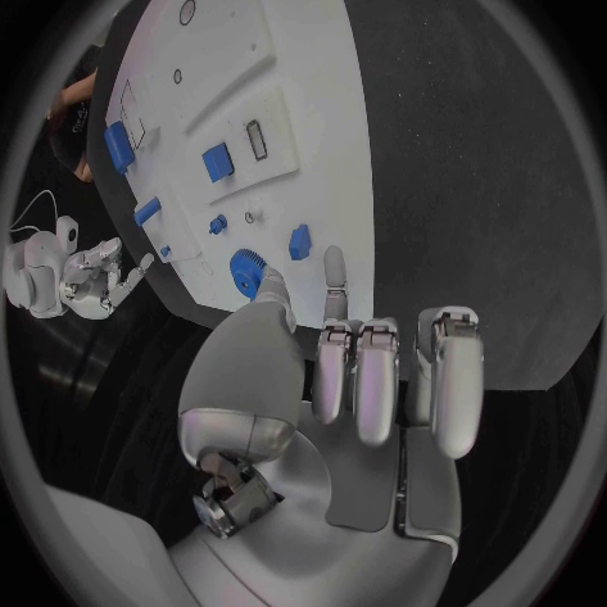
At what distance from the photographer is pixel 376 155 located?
3.89 inches

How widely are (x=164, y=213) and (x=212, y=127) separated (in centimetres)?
13.9

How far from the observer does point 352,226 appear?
13.7 centimetres

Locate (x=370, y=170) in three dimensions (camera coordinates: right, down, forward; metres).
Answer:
(0.047, -0.075, 0.104)

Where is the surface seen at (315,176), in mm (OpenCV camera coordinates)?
(9, -79, 122)

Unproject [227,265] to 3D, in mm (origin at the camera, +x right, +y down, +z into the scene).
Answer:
(-106, -43, 230)

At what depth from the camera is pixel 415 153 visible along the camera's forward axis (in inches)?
3.46

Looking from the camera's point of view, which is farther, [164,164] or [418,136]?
[164,164]

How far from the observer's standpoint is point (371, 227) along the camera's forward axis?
131 mm

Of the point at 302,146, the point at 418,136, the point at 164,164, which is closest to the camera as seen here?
the point at 418,136

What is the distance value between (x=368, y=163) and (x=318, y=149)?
0.120 ft

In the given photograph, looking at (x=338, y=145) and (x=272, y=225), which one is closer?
(x=338, y=145)

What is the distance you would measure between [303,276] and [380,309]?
0.298 ft

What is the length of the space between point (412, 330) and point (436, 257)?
3.24 inches

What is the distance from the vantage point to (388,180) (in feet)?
0.35

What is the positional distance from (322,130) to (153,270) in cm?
52.0

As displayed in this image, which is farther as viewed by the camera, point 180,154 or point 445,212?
point 180,154

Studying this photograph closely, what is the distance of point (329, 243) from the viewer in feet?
0.51

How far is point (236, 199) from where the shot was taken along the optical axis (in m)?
0.16

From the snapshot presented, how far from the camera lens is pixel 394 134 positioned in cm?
8.6

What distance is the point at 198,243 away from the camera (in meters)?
0.23

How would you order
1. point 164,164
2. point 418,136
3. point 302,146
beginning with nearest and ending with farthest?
point 418,136 → point 302,146 → point 164,164

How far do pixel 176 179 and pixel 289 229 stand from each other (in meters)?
0.16
